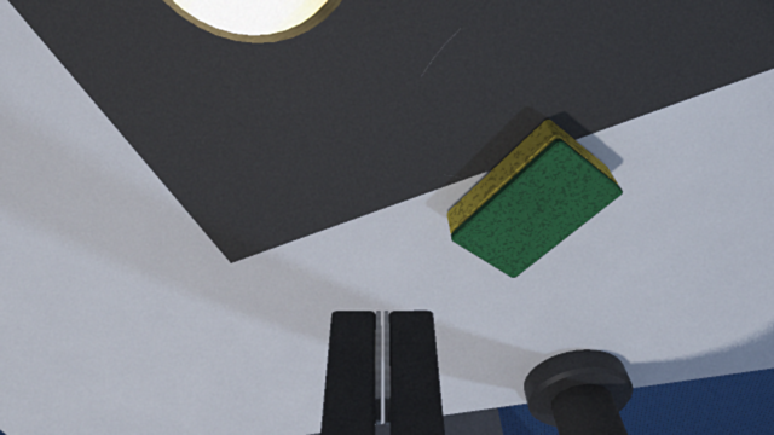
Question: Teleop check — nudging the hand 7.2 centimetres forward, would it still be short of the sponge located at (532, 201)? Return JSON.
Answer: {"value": true}

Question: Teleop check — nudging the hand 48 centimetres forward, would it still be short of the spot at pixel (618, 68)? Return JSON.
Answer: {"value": false}

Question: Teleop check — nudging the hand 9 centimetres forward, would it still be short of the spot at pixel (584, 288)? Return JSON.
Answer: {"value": true}

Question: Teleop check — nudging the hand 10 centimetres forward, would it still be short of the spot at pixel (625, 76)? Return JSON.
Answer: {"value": true}

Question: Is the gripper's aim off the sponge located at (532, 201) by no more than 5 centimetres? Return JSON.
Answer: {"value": false}

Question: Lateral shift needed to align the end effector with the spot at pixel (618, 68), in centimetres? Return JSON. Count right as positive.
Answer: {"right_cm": 13.1}

